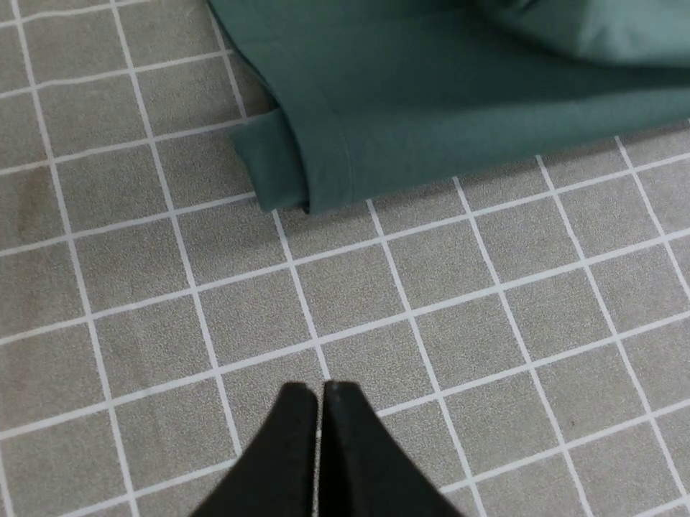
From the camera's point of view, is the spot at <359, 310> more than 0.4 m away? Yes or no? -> no
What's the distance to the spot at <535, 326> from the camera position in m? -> 0.322
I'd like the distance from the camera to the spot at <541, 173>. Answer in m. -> 0.347
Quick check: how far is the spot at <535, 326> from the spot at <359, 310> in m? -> 0.087
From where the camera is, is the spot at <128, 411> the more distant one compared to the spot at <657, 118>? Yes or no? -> no
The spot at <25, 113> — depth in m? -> 0.305
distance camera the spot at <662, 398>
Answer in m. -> 0.322
